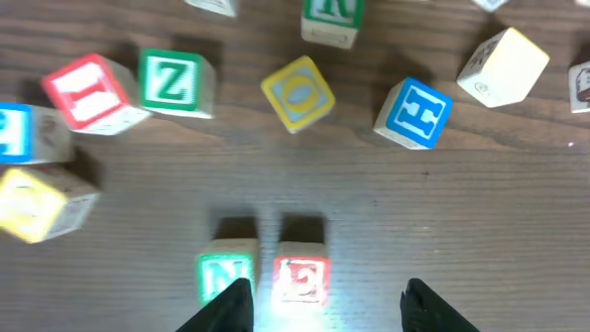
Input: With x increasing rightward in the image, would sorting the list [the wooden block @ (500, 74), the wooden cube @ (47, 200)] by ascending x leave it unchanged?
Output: no
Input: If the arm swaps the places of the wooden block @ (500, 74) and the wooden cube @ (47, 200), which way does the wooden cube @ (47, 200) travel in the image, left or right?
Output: right
